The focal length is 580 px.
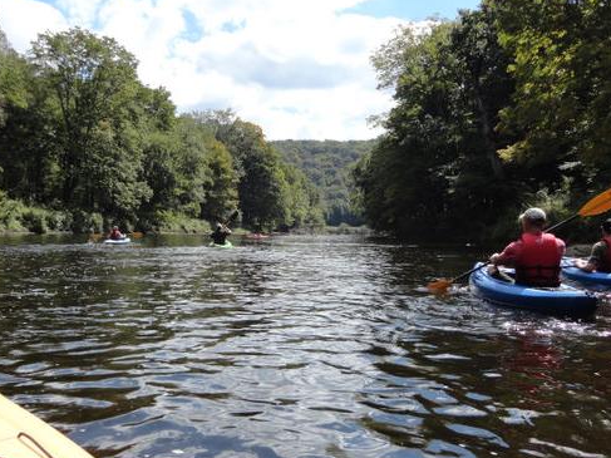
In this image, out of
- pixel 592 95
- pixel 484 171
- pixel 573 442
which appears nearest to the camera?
pixel 573 442

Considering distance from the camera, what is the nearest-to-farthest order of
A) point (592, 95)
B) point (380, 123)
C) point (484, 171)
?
point (592, 95) < point (484, 171) < point (380, 123)

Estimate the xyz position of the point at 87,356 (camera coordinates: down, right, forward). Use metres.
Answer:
(1.23, -2.09, 5.43)

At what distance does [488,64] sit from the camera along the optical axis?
3302 cm

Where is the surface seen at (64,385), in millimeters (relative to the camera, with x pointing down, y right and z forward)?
(1256, -1931, 4517)

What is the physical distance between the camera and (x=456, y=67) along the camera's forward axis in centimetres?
3428

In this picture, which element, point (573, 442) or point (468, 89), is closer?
point (573, 442)

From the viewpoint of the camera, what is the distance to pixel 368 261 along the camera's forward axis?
17.4m

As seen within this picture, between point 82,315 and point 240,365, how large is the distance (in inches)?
130

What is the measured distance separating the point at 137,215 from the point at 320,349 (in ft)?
159

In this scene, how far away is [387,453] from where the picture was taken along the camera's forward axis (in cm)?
346

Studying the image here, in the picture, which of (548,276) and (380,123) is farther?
(380,123)

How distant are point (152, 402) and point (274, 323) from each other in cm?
328

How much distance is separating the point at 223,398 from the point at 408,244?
81.7 ft

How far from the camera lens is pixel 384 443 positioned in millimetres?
3609

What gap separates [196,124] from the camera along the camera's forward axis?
2730 inches

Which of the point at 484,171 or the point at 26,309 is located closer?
the point at 26,309

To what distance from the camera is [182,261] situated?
16794 mm

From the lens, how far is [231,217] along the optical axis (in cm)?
7367

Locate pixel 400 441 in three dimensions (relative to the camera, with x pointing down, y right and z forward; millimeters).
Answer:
(1338, 599, 3655)

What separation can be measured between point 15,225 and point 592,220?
31440mm

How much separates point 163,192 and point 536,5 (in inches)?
1650

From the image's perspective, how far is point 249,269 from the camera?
48.5 ft
